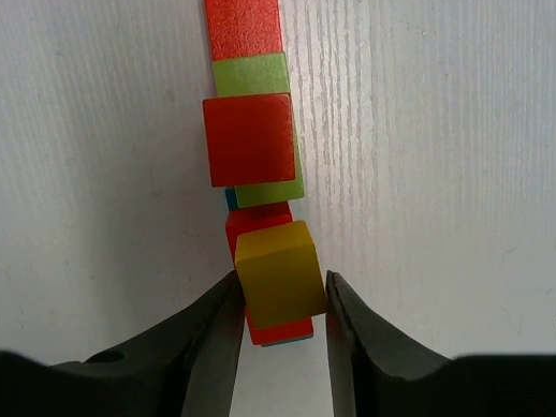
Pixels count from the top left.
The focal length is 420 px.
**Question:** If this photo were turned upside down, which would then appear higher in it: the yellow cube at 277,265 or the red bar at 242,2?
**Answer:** the yellow cube

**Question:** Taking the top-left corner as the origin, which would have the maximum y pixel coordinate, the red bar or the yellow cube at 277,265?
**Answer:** the yellow cube

